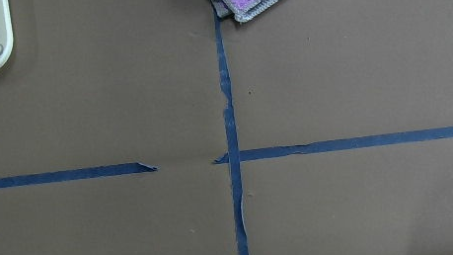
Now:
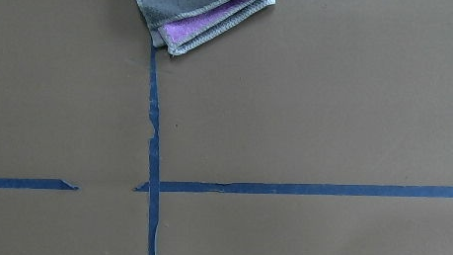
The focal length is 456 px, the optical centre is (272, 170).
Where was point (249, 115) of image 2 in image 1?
[321, 73]
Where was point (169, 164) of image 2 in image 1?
[246, 132]
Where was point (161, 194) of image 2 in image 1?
[242, 163]
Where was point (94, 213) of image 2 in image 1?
[175, 192]
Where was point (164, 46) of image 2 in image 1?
[229, 15]
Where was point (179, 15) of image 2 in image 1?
out of view
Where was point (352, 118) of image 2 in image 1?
[424, 63]
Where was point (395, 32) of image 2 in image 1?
out of view
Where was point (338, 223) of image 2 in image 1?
[423, 169]
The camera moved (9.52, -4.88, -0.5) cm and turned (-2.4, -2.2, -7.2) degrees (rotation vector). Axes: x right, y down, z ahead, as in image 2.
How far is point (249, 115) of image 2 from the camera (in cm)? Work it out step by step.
In image 1: (321, 73)
Lens distortion: small
With the camera's turn undone = (321, 73) rotated by (2.4, 2.2, 7.2) degrees = (352, 60)
Parallax in x = 352 - 249 = 103 px
Pixels from centre = 352 - 272 = 80 px
Depth = (focal length * move right - pixels from centre * move ahead) / parallax = (456 * 9.52 - 80 * (-0.5)) / 103 = (4341.12 - (-40)) / 103 = 4381.12 / 103 = 42.5 cm
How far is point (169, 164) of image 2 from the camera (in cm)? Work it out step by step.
In image 1: (246, 132)
Lens distortion: small
With the camera's turn undone = (246, 132) rotated by (2.4, 2.2, 7.2) degrees = (270, 111)
Parallax in x = 270 - 169 = 101 px
Pixels from centre = 270 - 272 = -2 px
Depth = (focal length * move right - pixels from centre * move ahead) / parallax = (456 * 9.52 - (-2) * (-0.5)) / 101 = (4341.12 - 1) / 101 = 4340.12 / 101 = 43.0 cm
